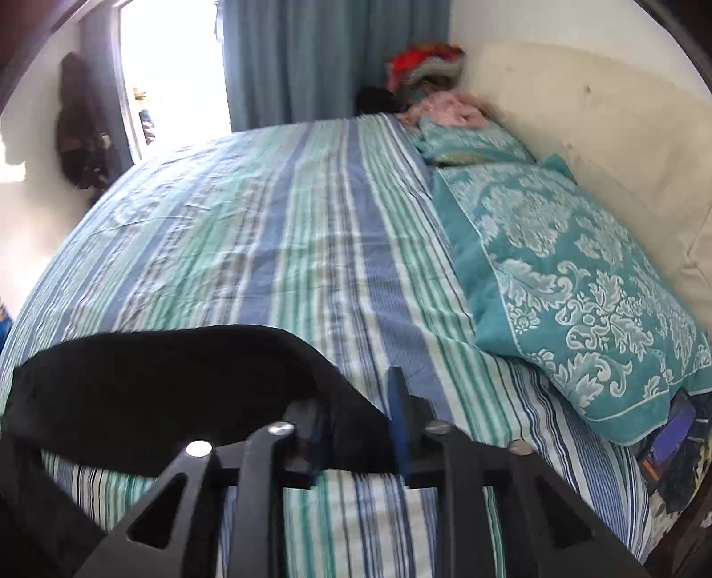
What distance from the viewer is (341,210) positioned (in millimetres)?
566

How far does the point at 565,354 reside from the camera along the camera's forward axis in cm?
22.8

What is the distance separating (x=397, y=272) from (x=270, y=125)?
2054 millimetres

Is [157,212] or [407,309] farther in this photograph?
[157,212]

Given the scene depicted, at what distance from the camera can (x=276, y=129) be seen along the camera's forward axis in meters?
1.097

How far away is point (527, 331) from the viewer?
268mm

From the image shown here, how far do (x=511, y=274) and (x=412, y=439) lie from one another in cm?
31.9

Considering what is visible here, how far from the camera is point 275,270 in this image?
0.449 m

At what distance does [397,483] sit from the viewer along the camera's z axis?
226mm

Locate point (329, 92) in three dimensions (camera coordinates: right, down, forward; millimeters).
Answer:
(-214, -1535, 1519)

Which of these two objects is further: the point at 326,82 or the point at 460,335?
the point at 326,82

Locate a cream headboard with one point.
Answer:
(579, 120)

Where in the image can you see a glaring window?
(174, 67)

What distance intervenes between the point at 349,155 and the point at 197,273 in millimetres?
618

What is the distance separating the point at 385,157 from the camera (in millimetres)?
767

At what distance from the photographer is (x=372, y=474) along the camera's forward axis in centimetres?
23.5

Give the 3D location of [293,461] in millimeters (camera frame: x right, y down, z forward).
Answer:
(-19, 44, 67)

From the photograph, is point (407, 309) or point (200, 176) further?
point (200, 176)

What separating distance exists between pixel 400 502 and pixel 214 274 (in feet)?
1.488
